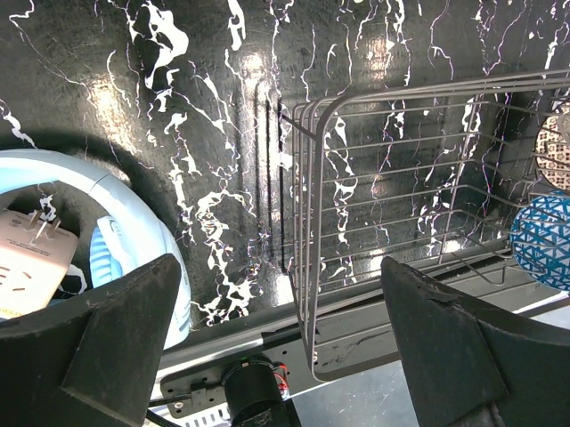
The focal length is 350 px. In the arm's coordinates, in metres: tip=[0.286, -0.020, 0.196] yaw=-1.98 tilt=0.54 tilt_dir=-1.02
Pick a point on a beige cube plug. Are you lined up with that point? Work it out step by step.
Beige cube plug: pixel (36, 249)
Spot straight below the gripper: (217, 154)
Error right in the picture: about -0.141 m
Error up in the picture: about -0.048 m
Picture right, in the arm's axes = (cos(yaw), sin(yaw)) = (cos(-1.98), sin(-1.98)) = (-0.398, -0.917)
Picture up, in the arm's axes = (-sin(yaw), cos(yaw)) = (0.917, -0.398)
Move = error right * picture right + error up * picture up = -0.141 * (-0.398, -0.917) + (-0.048) * (0.917, -0.398) = (0.012, 0.148) m
New position = tip + move = (0.286, -0.020) + (0.012, 0.148) = (0.298, 0.128) m
Distance to move = sqrt(0.012^2 + 0.148^2) = 0.148 m
Lined up (within 0.02 m)? 0.148 >= 0.02, so no
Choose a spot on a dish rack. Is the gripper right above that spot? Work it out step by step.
Dish rack: pixel (416, 175)
Spot straight below the gripper: (217, 154)
Error right in the picture: about 0.219 m
Error up in the picture: about -0.040 m
Picture right, in the arm's axes = (cos(yaw), sin(yaw)) = (cos(-1.98), sin(-1.98)) = (-0.398, -0.917)
Picture up, in the arm's axes = (-sin(yaw), cos(yaw)) = (0.917, -0.398)
Move = error right * picture right + error up * picture up = 0.219 * (-0.398, -0.917) + (-0.040) * (0.917, -0.398) = (-0.124, -0.185) m
New position = tip + move = (0.286, -0.020) + (-0.124, -0.185) = (0.162, -0.205) m
Distance to move = sqrt((-0.124)^2 + (-0.185)^2) = 0.223 m
Lined up (within 0.02 m)? 0.223 >= 0.02, so no
